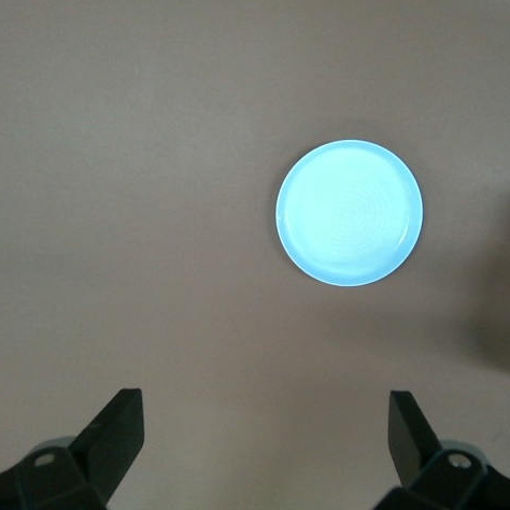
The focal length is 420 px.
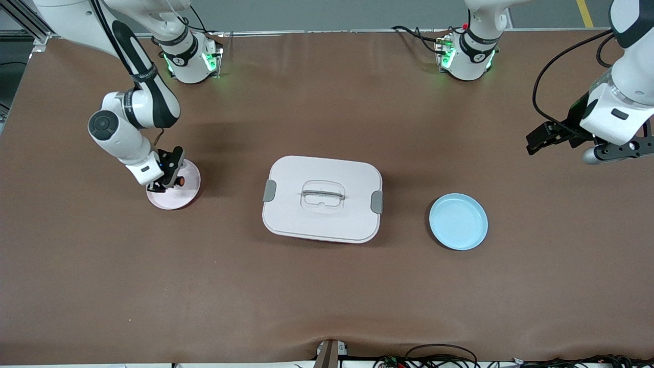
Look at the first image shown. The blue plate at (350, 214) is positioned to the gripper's right.
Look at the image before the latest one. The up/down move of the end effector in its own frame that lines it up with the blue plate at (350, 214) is 83 mm up.
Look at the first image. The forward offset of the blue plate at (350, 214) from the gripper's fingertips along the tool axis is 388 mm.
